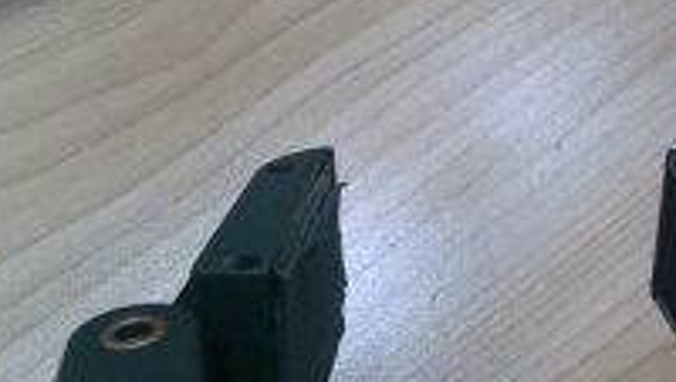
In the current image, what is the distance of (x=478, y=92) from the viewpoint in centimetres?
17.9

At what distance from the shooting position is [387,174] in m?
0.166

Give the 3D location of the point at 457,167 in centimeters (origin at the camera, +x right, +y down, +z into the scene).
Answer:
(2.8, -0.5, 16.8)

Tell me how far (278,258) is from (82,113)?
0.104 metres

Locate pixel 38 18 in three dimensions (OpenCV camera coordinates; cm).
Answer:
(-6.7, -3.9, 18.2)

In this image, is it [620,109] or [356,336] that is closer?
[356,336]

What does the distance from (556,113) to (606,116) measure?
1.3 centimetres

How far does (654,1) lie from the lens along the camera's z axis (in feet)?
0.648

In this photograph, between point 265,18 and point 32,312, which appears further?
point 265,18

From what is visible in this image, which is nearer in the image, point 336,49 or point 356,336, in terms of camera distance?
point 356,336

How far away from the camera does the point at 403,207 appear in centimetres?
16.2

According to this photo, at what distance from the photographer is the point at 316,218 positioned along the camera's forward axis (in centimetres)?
9.4

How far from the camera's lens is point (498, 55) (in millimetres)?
184

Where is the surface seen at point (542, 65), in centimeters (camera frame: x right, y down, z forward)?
(5.3, -3.2, 18.4)

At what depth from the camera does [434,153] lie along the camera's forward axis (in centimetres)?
17.0

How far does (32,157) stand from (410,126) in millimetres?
81

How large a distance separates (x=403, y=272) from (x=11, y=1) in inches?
4.35

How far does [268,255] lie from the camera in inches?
3.21

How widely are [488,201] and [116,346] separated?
10.6cm

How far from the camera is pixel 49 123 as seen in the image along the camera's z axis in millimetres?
169

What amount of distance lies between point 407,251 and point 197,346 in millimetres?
88
